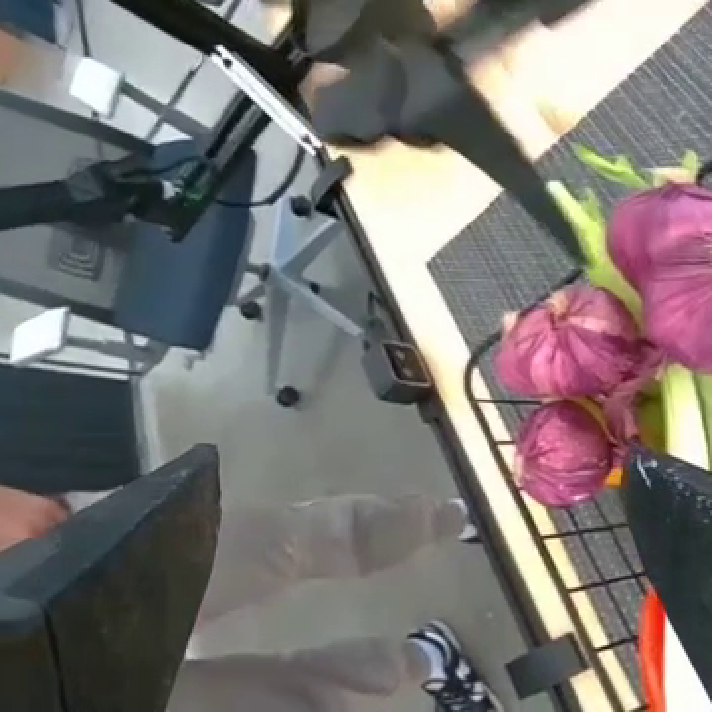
### To approach the carrot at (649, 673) from its side facing toward the gripper, should you come in from the right or left, in the camera's view? Return JSON.
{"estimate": "left"}

### Suppose a robot drags the carrot a little to the left. Relative to the image, is that toward the centre or away from the centre? Return JSON.
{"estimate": "toward the centre"}

